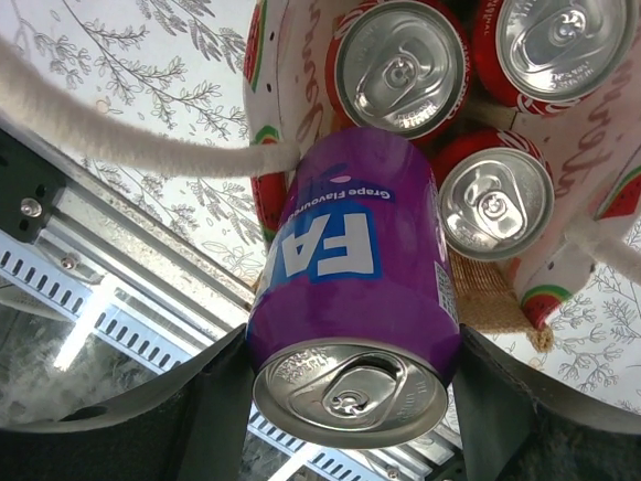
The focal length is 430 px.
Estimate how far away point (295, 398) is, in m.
0.120
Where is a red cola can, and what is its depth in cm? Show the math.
Position in the image: (544, 54)
Opposite edges: (473, 57), (623, 57)
Size in pixels = 623 - 473 = 150 px
Physical size ≈ 5.9 cm
Distance = focal length * physical size / size in pixels = 430 * 5.9 / 150 = 16.9 cm
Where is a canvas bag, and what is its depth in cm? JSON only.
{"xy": [612, 148], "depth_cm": 20.4}
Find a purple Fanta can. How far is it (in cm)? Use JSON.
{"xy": [353, 333], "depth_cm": 10.3}
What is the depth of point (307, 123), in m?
0.188
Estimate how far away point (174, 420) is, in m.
0.079
